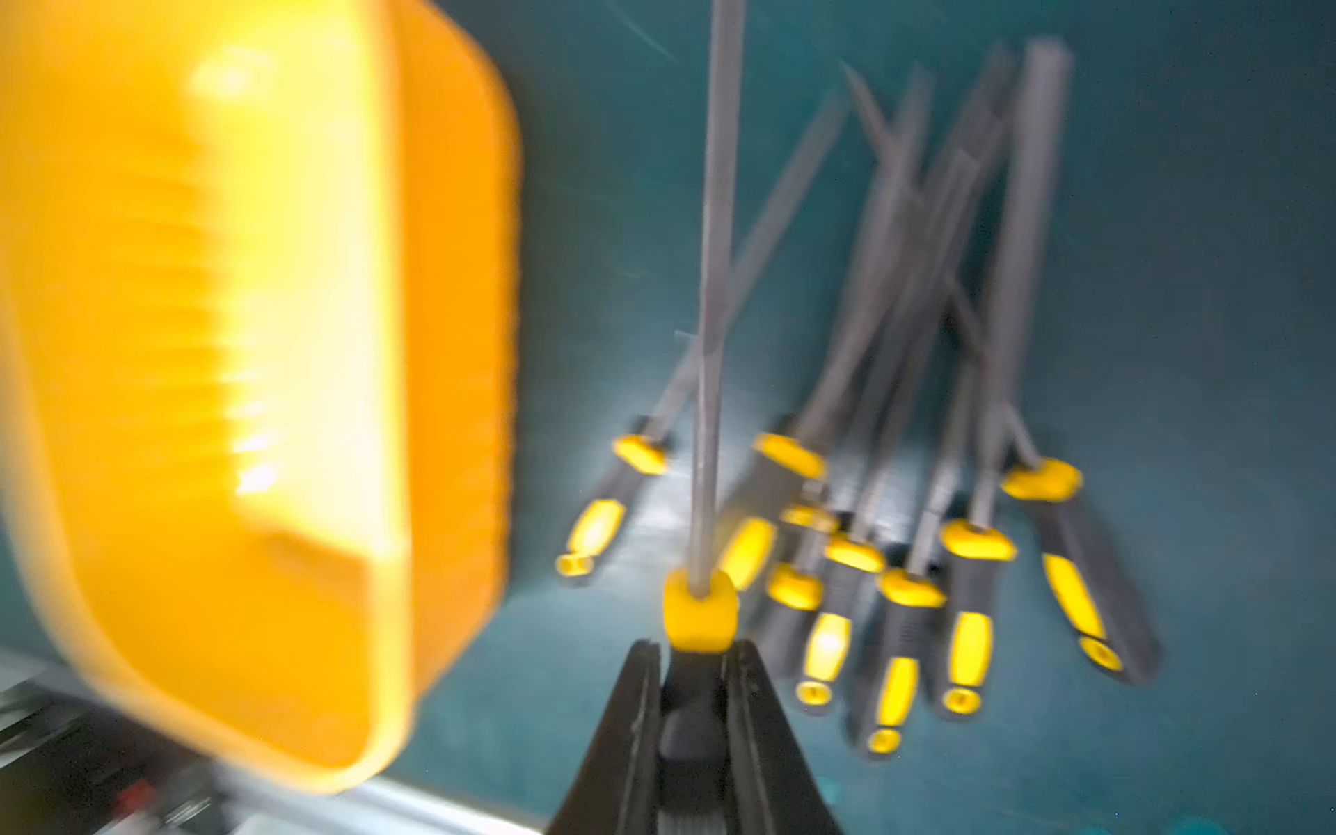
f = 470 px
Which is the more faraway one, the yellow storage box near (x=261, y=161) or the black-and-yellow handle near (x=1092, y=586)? the yellow storage box
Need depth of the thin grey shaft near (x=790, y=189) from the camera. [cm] about 14.7 cm
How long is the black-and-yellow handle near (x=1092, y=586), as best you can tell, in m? about 0.068 m
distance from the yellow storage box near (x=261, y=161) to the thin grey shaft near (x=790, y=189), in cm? about 21.8 cm
